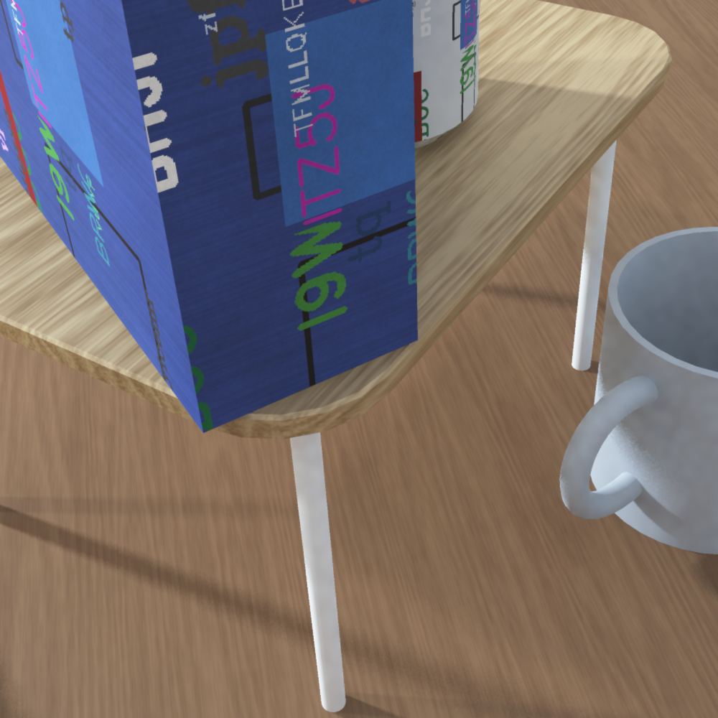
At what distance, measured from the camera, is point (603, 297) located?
0.533m

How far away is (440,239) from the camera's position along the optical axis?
316 millimetres

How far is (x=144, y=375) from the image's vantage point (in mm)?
278

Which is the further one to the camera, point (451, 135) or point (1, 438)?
point (1, 438)

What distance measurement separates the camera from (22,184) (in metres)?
0.344

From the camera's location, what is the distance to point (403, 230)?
0.258m

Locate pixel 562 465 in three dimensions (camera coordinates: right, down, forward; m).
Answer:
(0.069, 0.036, 0.382)

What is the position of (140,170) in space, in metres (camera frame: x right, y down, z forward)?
(-0.043, -0.037, 0.223)

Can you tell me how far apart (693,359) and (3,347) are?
12.14 inches

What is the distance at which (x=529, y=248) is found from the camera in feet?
1.858

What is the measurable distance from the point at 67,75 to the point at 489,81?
0.589 ft

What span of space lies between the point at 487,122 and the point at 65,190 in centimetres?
14.1

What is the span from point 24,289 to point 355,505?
17.8 centimetres

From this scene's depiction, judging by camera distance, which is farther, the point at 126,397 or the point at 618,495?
the point at 126,397

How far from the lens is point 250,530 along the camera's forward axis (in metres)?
0.434

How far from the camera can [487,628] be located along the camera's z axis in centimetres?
39.5

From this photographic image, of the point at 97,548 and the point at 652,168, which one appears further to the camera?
the point at 652,168

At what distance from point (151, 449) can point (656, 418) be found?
8.09 inches

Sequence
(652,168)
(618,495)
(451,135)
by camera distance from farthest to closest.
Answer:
1. (652,168)
2. (618,495)
3. (451,135)

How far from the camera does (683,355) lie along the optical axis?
46.4cm

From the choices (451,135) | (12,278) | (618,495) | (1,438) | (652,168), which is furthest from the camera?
(652,168)

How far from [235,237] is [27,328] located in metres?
0.087

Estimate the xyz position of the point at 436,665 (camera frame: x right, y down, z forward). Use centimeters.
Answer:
(2.6, 10.4, 38.5)
